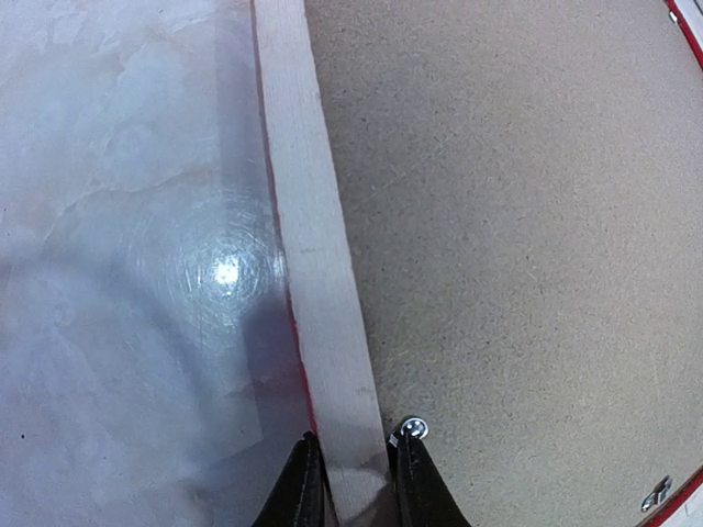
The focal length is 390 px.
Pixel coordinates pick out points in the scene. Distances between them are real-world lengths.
The distance from the spot at <571, 347> to the spot at <502, 429> is 3.7cm.
The distance from the spot at <294, 70> to the spot at <104, 192> is 6.6cm.
The distance from the spot at <97, 129> to the spot at <660, 183> is 23.0cm.
By my estimate, the spot at <445, 146> is 11.6cm from the camera.
